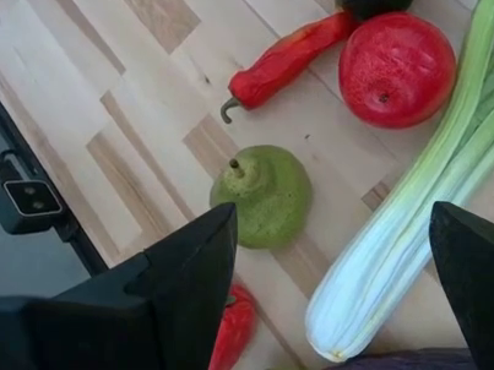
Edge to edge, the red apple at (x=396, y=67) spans 8 centimeters.
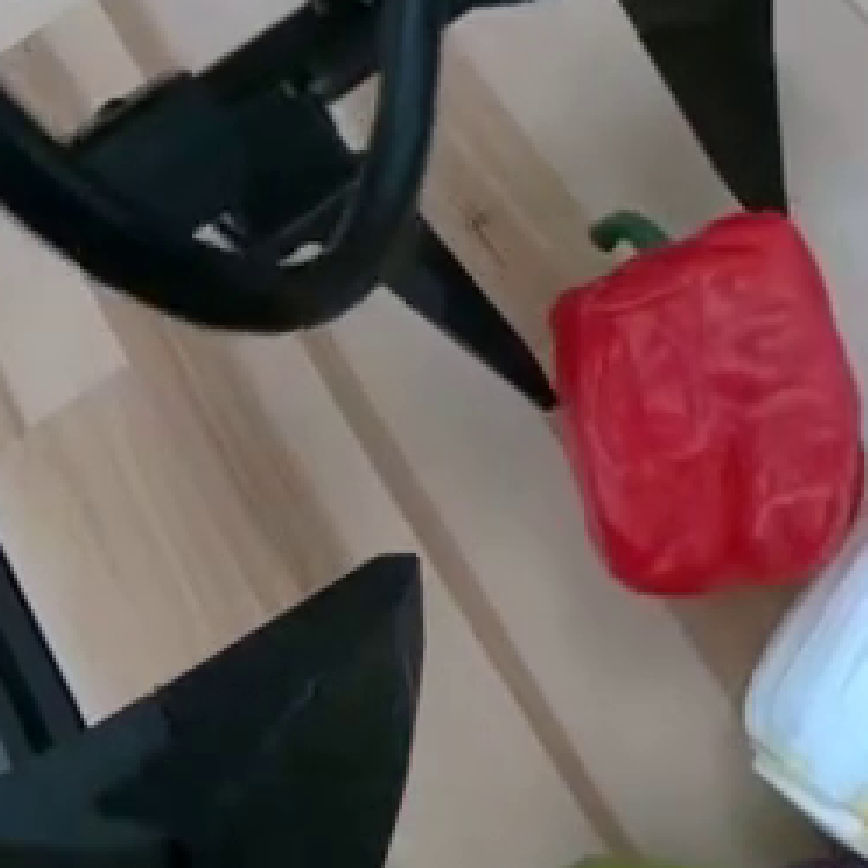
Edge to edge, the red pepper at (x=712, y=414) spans 6 centimeters.
